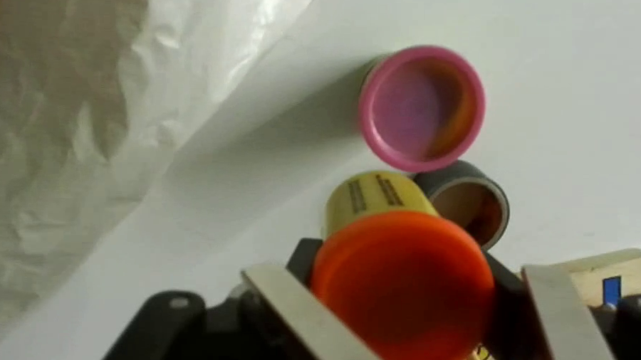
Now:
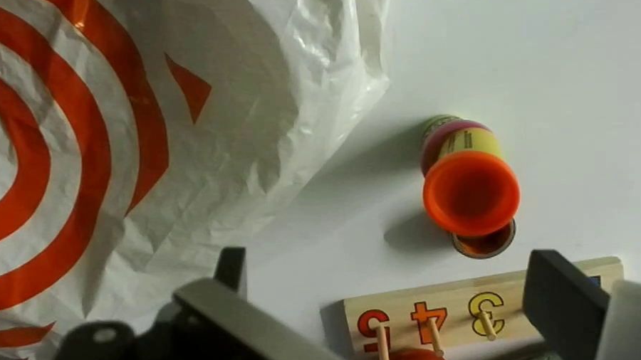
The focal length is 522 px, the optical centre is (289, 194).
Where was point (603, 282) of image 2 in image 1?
[625, 286]
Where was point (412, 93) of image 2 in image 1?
[352, 10]
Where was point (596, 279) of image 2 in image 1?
[615, 282]
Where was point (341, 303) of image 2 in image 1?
hidden
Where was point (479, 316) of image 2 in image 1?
hidden
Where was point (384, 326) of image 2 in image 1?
out of view
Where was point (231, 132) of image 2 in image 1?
[41, 54]
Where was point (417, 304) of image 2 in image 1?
hidden
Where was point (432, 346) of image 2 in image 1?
out of view
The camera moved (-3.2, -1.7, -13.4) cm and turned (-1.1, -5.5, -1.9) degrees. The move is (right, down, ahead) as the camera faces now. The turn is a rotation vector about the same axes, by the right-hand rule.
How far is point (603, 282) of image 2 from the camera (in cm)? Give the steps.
Match in image 1: (625, 286)
Lens distortion: small
Corrected for the turn = (625, 286) rotated by (1.1, 5.5, 1.9) degrees = (696, 294)
Parallax in x = 696 − 603 = 93 px
Pixels from centre = 696 − 289 = 407 px
Depth = (focal length × move right − pixels from centre × move ahead) ÷ parallax = (522 × (-3.2) − 407 × (-13.4)) ÷ 93 = (-1670.4 − (-5453.8)) ÷ 93 = 3783.4 ÷ 93 = 40.7 cm
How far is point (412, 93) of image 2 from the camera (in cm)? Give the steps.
Match in image 1: (352, 10)
Lens distortion: small
Corrected for the turn = (352, 10) rotated by (1.1, 5.5, 1.9) degrees = (411, -2)
Parallax in y = -2 − 93 = -95 px
Pixels from centre = -2 − 194 = -196 px
Depth = (focal length × move down − pixels from centre × move ahead) ÷ parallax = (522 × (-1.7) − (-196) × (-13.4)) ÷ (-95) = (-887.4 − 2626.4) ÷ (-95) = -3513.8 ÷ (-95) = 37.0 cm
